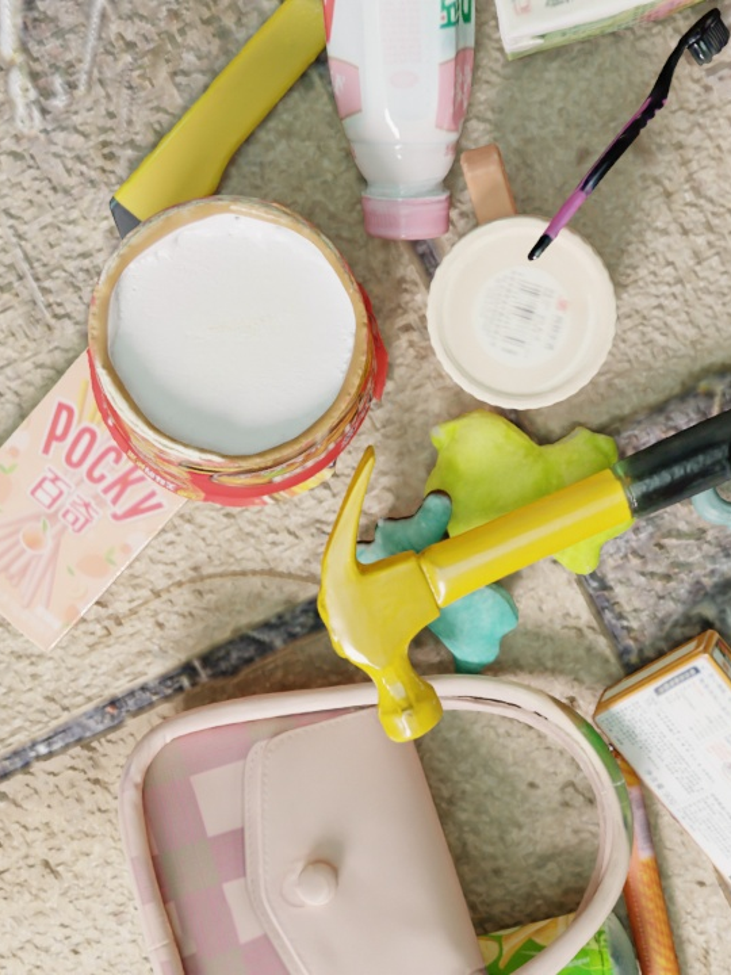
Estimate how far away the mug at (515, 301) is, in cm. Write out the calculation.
Opposite edges: (495, 145), (495, 406)
True size ≈ 11.6 cm
Size in the image = 406 - 145 = 261 px
Focal length ≈ 1240 px
Distance from the camera = focal length * true size / size in the image = 1240 * 11.6 / 261 = 55.1 cm
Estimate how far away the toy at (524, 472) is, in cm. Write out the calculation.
Opposite edges: (435, 460), (617, 460)
True size ≈ 8.9 cm
Size in the image = 617 - 435 = 182 px
Distance from the camera = focal length * true size / size in the image = 1240 * 8.9 / 182 = 60.6 cm
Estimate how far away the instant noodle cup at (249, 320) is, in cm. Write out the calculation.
Opposite edges: (237, 196), (237, 506)
True size ≈ 13.5 cm
Size in the image = 506 - 196 = 310 px
Distance from the camera = focal length * true size / size in the image = 1240 * 13.5 / 310 = 54.0 cm
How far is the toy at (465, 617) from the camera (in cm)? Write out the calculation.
Opposite edges: (377, 522), (498, 655)
True size ≈ 8.8 cm
Size in the image = sqrt((498 - 377)^2 + (655 - 522)^2) = 180 px
Distance from the camera = focal length * true size / size in the image = 1240 * 8.8 / 180 = 60.6 cm
